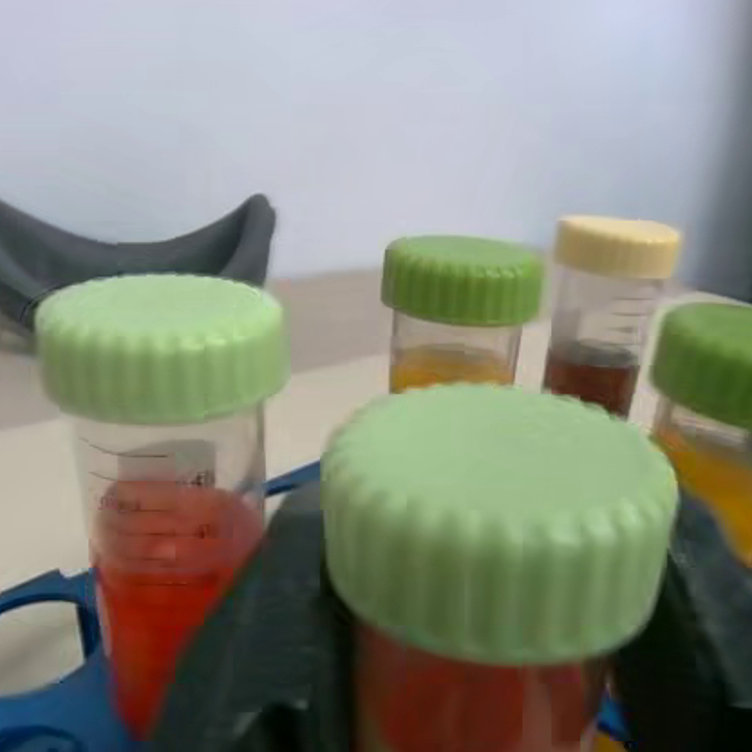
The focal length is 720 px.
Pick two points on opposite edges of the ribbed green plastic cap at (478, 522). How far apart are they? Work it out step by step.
Real size: about 3.2 cm
Endpoints: (324, 494), (664, 556)
Apparent size = sqrt((664 - 324)^2 + (556 - 494)^2) = 346 px
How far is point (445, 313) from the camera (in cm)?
15.3
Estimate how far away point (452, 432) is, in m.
0.073
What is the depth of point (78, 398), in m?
0.102
